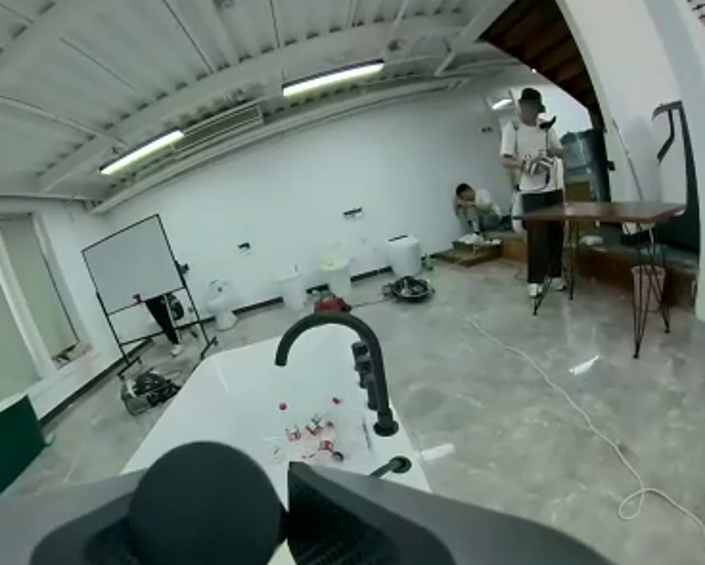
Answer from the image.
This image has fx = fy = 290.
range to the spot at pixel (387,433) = 0.61 metres
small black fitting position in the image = (395,464)
